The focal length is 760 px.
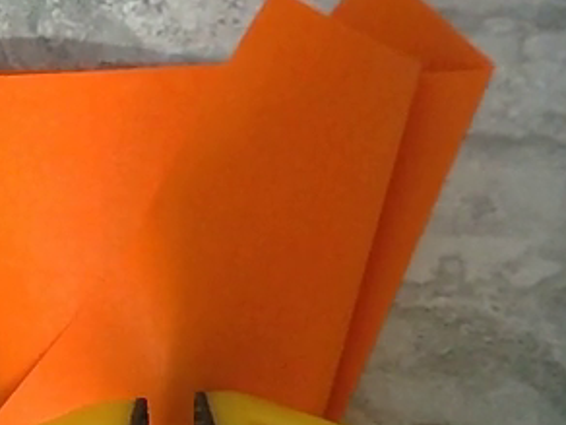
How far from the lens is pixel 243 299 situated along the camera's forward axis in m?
0.09

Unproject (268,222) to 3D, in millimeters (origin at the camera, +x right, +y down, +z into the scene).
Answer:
(-2, 1, 84)

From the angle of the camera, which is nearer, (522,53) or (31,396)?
(522,53)

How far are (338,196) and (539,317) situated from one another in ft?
0.07

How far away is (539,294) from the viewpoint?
7.9 cm

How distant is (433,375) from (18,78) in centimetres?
6.0

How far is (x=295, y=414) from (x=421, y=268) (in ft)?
0.07

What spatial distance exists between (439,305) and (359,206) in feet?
0.04

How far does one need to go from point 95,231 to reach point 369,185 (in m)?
0.04

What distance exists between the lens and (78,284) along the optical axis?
97mm

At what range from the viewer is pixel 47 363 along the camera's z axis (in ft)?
0.34

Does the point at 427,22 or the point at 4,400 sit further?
the point at 4,400

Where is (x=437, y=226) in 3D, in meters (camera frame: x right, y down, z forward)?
(0.015, 0.001, 0.080)

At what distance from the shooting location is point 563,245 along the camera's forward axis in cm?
7.6

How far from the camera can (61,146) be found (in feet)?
0.30

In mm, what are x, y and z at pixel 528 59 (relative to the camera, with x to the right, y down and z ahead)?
(22, -14, 72)

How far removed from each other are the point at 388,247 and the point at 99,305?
0.04m

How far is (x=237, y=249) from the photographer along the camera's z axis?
0.09 metres

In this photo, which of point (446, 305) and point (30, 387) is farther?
point (30, 387)

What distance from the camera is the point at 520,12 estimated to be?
0.07 m

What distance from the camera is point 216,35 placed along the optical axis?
3.26 inches
